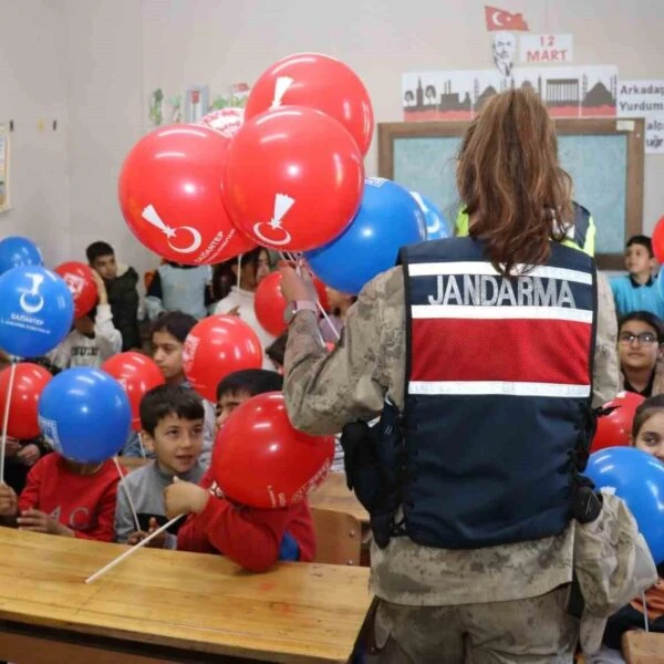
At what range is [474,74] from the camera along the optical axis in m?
5.72

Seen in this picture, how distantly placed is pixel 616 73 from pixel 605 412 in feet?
15.1

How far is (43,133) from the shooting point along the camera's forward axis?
588cm

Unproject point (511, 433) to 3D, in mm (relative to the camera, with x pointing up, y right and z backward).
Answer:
(-151, 268, -1344)

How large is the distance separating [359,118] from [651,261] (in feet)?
12.1

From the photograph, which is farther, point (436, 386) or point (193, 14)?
point (193, 14)

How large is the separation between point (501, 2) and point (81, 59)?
9.35ft

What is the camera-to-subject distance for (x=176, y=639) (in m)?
1.60

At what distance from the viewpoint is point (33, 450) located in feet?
10.7

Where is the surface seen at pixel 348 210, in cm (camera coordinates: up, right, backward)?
(23, 3, -172)

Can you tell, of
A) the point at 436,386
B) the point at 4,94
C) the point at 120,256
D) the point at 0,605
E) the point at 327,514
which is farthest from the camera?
the point at 120,256

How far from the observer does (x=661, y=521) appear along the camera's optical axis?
1.84 metres

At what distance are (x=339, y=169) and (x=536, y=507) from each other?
2.34 feet

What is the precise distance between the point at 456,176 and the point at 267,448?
704mm

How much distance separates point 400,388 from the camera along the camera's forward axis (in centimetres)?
138

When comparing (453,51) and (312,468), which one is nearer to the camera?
(312,468)

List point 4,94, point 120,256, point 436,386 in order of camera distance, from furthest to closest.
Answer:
point 120,256 > point 4,94 > point 436,386

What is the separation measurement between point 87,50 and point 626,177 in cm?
368

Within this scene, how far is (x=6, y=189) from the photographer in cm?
529

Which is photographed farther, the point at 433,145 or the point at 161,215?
the point at 433,145

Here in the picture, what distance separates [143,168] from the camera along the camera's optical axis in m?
1.81

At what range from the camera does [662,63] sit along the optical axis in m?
5.56

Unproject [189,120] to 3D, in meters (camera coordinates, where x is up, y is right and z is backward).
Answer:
(1.44, -0.97, -6.13)
